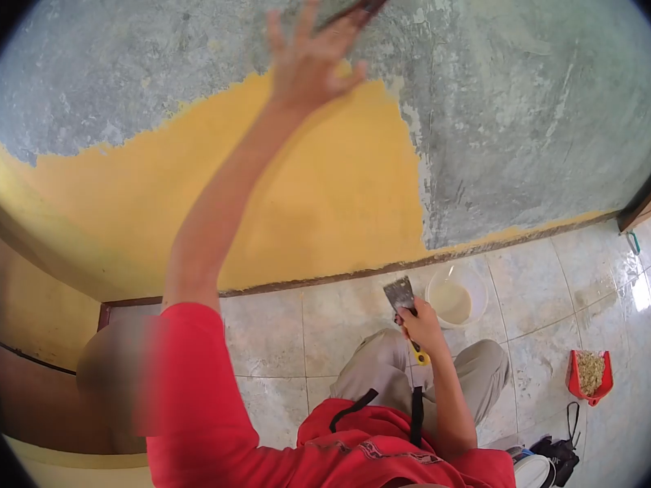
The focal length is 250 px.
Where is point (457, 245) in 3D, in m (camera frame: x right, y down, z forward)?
(0.469, 0.004, 0.806)

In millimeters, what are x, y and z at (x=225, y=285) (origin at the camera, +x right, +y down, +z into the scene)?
(-426, 175, 996)

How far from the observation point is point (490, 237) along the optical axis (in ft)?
2.531

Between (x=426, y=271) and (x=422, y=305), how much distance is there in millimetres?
512

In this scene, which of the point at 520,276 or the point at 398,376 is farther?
the point at 520,276

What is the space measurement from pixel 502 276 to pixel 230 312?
1.181 metres

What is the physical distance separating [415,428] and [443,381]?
174 mm

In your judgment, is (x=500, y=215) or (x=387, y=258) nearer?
(x=500, y=215)

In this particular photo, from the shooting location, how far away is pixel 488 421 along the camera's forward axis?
58.2 cm

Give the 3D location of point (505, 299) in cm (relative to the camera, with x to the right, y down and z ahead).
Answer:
(68.9, 21.5, 76.5)

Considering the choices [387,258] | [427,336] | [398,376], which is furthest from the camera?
[387,258]

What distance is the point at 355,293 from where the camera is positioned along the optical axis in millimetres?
972

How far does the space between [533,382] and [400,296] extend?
751mm

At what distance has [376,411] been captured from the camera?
1.548 feet

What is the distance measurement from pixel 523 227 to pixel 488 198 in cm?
33.5

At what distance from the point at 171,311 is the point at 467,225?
778 mm

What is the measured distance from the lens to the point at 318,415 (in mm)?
481

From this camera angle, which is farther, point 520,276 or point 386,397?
point 520,276

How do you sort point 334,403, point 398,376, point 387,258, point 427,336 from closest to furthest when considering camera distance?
point 427,336, point 334,403, point 398,376, point 387,258

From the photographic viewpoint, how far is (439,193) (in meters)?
0.552

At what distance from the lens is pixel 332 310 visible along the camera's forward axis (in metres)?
0.951

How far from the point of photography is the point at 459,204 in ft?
1.952

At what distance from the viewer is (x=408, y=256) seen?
849mm
